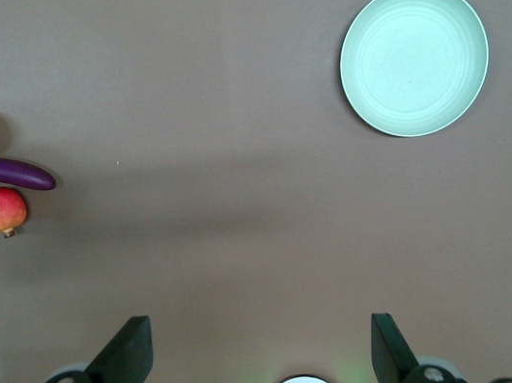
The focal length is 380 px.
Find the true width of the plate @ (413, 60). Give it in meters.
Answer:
0.224 m
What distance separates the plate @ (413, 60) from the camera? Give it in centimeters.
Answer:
58.1 cm
